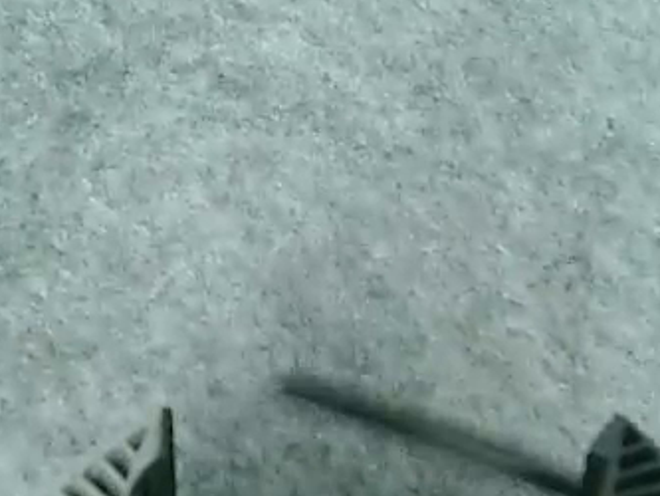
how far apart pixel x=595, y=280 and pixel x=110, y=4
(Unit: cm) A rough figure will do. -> 14 cm
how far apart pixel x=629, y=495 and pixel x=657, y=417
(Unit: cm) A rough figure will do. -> 12 cm
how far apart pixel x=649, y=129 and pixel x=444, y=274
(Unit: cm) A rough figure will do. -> 9 cm
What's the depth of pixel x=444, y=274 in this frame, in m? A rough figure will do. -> 0.22 m
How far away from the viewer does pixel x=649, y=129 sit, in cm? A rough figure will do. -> 27 cm
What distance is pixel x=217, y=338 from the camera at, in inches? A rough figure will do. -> 7 in
